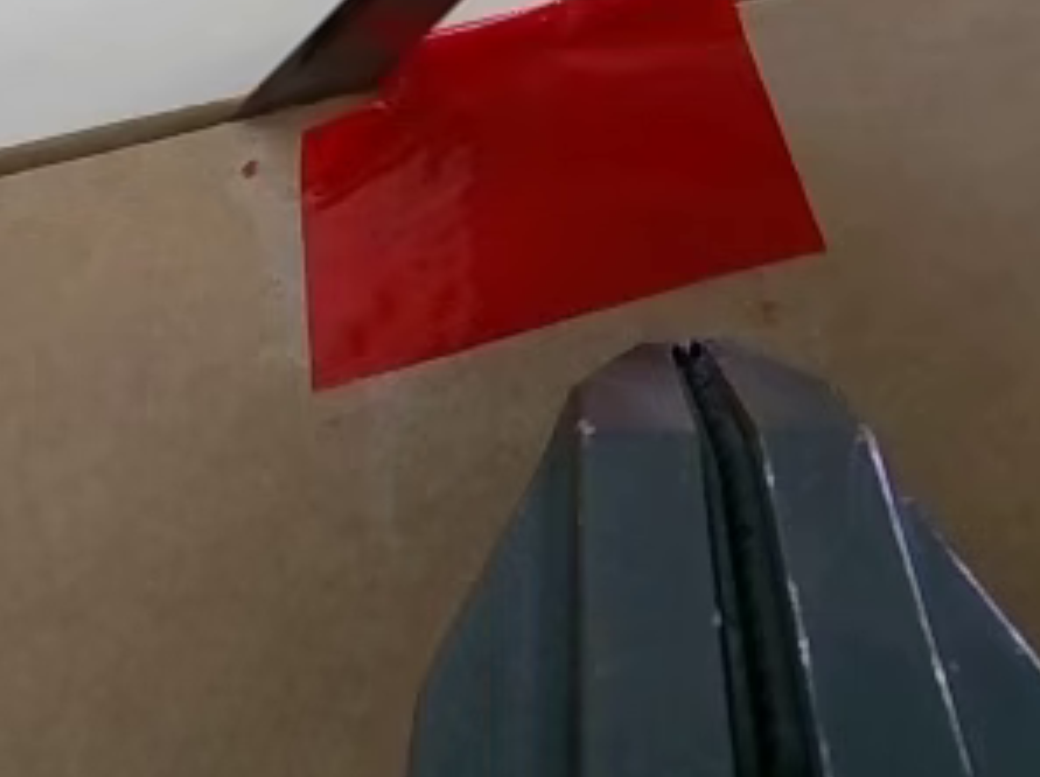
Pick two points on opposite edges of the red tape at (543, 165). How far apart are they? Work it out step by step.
Real size ≈ 4.4 cm
Edges: (301, 233), (773, 101)
Apparent size = √((773 − 301)² + (233 − 101)²) = 490 px
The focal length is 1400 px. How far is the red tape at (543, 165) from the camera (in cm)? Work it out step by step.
Depth = focal length × real size ÷ apparent size = 1400 × 4.4 ÷ 490 = 12.6 cm
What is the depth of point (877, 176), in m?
0.118
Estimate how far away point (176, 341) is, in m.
0.120
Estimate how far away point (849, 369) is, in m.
0.106
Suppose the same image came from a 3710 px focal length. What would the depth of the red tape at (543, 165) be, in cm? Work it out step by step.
Depth = focal length × real size ÷ apparent size = 3710 × 4.4 ÷ 490 = 33.3 cm
